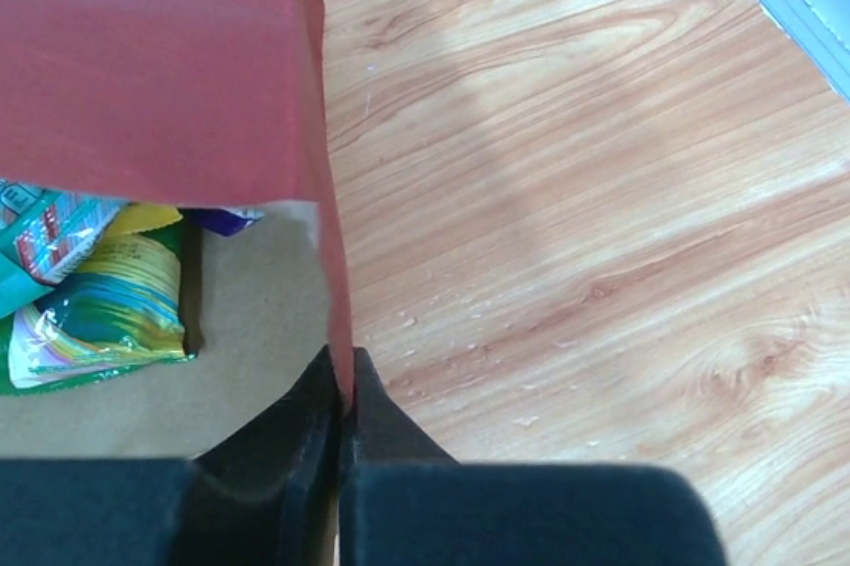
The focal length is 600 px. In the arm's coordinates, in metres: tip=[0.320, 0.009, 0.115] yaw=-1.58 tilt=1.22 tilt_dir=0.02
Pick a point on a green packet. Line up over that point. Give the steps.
Green packet: at (107, 322)
Going straight down, the gripper lands at: (376, 416)
Gap right in the image ≈ -0.104 m
Gap up in the image ≈ 0.034 m
Image right, in the arm's axes = (cos(yaw), sin(yaw)) = (cos(-1.58), sin(-1.58)) = (-0.009, -1.000)
Image up, in the arm's axes = (-sin(yaw), cos(yaw)) = (1.000, -0.009)
Move = gap right × image right + gap up × image up = -0.104 × (-0.009, -1.000) + 0.034 × (1.000, -0.009) = (0.035, 0.104) m
Goal = tip + move = (0.320, 0.009) + (0.035, 0.104) = (0.355, 0.113) m
Length of the move = √(0.035² + 0.104²) = 0.110 m
Lined up before moving (within 0.02 m)? 0.110 ≥ 0.02, so no
